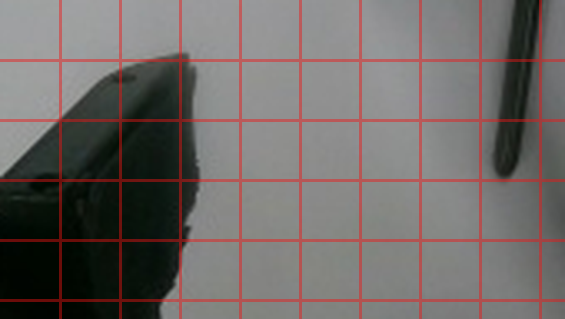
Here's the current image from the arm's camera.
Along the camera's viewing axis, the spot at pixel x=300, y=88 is 16.8 cm out.
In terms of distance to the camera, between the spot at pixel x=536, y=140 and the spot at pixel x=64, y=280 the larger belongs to the spot at pixel x=536, y=140.
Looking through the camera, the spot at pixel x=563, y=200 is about 16.2 cm away.
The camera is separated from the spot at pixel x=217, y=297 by 19.2 cm.
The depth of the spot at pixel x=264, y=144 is 17.5 cm.
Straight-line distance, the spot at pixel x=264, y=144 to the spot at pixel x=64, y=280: 10.4 cm.
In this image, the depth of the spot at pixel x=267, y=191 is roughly 17.9 cm.
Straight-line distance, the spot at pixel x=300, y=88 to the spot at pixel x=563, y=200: 6.6 cm.
